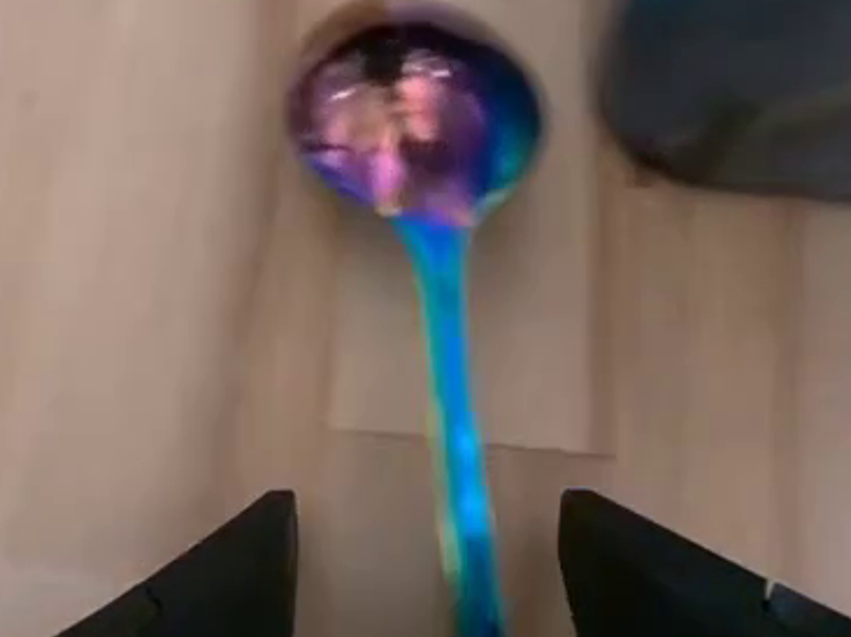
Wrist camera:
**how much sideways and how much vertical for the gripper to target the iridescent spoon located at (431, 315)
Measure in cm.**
0.1 to the left / 2.3 up

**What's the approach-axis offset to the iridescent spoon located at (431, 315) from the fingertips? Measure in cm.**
2.4

